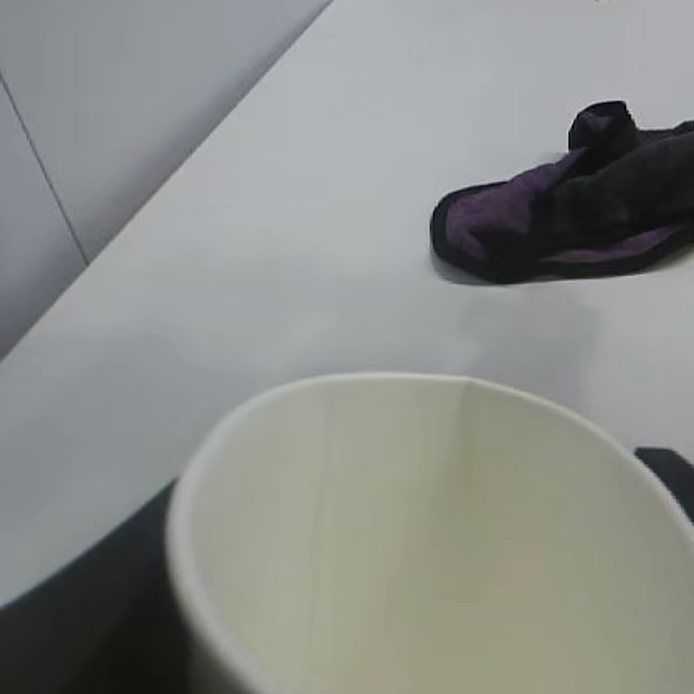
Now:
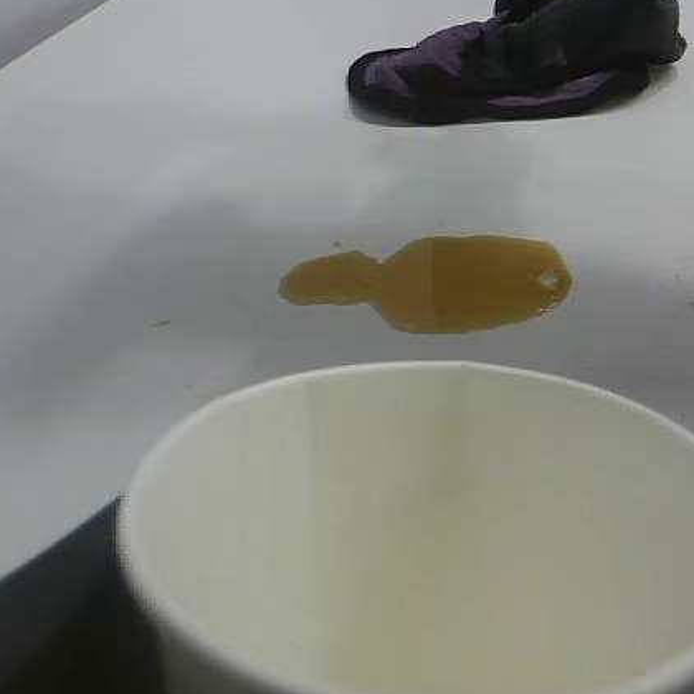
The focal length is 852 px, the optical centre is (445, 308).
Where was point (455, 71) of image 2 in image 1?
[525, 227]
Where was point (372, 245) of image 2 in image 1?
hidden
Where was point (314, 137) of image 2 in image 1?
[402, 296]
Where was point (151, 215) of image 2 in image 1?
[266, 389]
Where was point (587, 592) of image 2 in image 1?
out of view
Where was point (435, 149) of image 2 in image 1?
[506, 312]
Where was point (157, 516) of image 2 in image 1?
on the gripper
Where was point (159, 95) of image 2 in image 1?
[271, 241]
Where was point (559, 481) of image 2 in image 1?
out of view
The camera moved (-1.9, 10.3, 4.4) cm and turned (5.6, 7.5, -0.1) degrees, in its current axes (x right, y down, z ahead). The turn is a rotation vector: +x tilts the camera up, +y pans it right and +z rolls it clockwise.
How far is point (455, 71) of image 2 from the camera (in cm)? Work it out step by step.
In image 1: (525, 227)
Lens distortion: small
Without the rotation = (525, 227) rotated by (-5.6, -7.5, 0.1) degrees = (413, 311)
Parallax in y = 311 − 71 = 240 px
Pixels from centre = 311 − 308 = 3 px
Depth = (focal length × move down − pixels from centre × move ahead) ÷ parallax = (852 × 10.3 − 3 × 4.4) ÷ 240 = (8775.6 − 13.2) ÷ 240 = 8762.4 ÷ 240 = 36.5 cm
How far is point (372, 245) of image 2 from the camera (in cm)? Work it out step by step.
In image 1: hidden, so can't triangulate
Depth ≈ 28.9 cm
